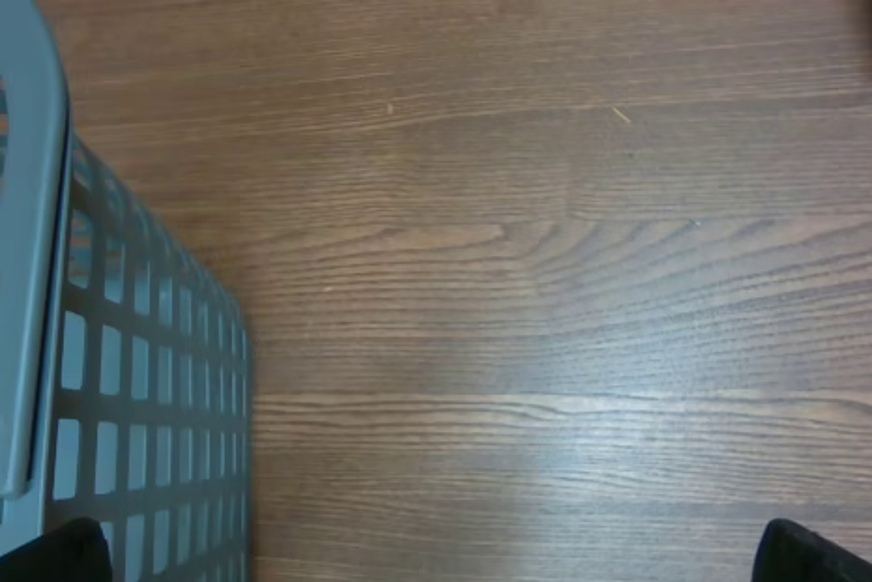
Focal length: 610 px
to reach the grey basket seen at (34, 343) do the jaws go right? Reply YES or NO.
NO
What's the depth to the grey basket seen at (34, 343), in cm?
15.7 cm
